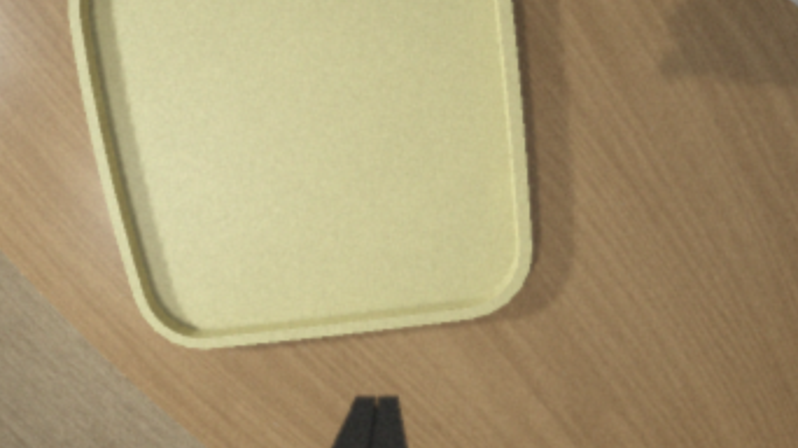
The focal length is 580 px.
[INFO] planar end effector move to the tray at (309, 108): 2 inches left; 2 inches up
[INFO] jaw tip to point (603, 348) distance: 11 inches
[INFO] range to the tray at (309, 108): 12 inches
